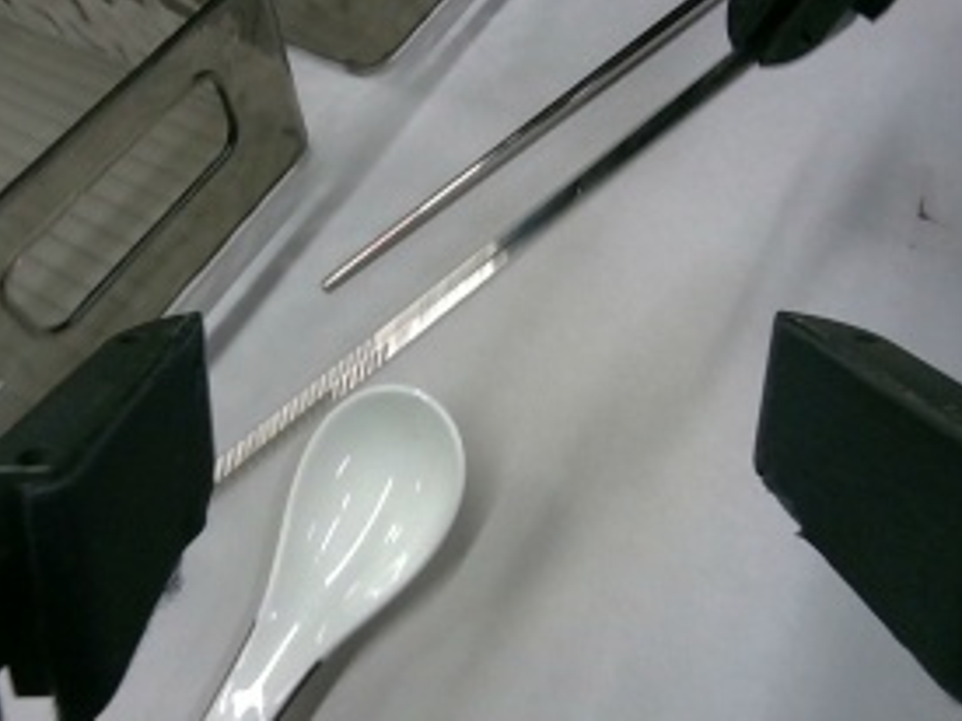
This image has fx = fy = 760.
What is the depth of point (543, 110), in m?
0.28
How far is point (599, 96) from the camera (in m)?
0.28
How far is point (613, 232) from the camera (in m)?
0.24
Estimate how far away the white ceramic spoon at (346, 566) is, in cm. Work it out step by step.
Real span ≈ 3.4 cm
Opposite edges: (276, 541), (401, 587)
Apparent span = √((401 - 276)² + (587 - 541)²) = 133 px
Distance from the camera = focal length × real span / apparent span = 760 × 3.4 / 133 = 19.4 cm
